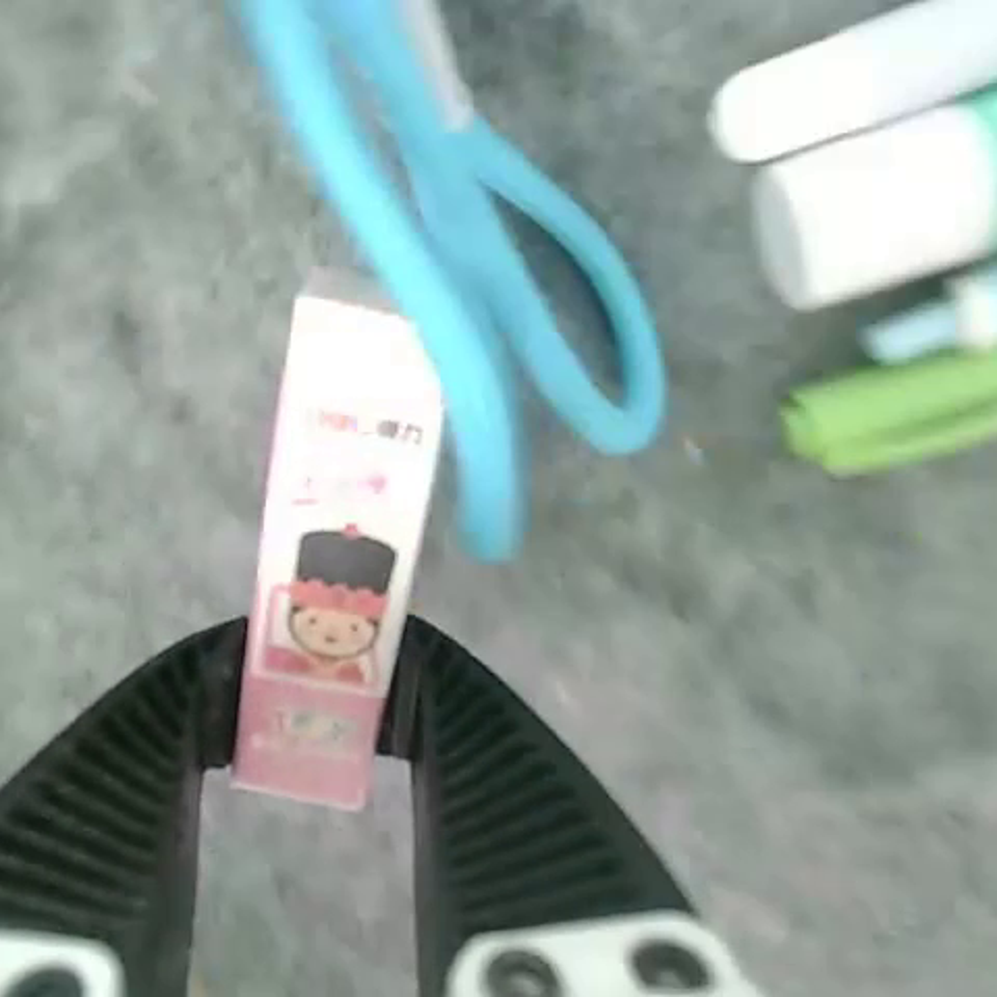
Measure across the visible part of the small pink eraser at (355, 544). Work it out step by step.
Actual size ≈ 1.9 cm
Opposite edges: (261, 529), (417, 555)
Size in the image = √((417 - 261)² + (555 - 529)²) = 158 px
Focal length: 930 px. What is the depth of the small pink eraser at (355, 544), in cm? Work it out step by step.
Distance = focal length × actual size / size in the image = 930 × 1.9 / 158 = 11.2 cm
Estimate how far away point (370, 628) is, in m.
0.12
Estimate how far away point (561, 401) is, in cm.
13.3
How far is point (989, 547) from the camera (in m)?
0.15
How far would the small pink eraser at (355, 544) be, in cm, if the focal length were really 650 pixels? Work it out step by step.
Distance = focal length × actual size / size in the image = 650 × 1.9 / 158 = 7.8 cm
